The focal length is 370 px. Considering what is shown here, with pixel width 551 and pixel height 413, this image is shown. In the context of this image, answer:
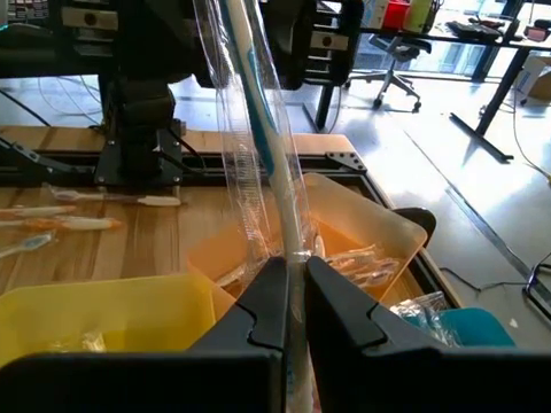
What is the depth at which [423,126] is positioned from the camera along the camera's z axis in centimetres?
309.8

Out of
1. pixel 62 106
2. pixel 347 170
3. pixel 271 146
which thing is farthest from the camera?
pixel 62 106

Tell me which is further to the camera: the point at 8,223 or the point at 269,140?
the point at 8,223

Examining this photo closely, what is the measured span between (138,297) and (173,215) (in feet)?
0.599

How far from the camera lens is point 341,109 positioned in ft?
10.283

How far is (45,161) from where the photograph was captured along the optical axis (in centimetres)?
52.1

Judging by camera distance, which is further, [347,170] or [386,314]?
[347,170]

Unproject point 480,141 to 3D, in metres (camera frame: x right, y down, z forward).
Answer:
(1.646, -0.523, 3.020)

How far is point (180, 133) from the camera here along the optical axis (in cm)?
66.5

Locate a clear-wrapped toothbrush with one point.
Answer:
(256, 115)

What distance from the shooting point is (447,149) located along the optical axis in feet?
9.232

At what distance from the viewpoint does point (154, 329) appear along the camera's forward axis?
37.9 cm

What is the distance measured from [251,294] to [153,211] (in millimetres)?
475

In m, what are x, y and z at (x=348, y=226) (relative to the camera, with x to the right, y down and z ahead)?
(0.103, 0.028, 0.532)

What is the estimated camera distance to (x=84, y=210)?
1.628ft

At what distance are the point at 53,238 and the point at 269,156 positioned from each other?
449 mm

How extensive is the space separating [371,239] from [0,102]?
105.88 inches

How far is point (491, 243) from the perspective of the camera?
2.000m
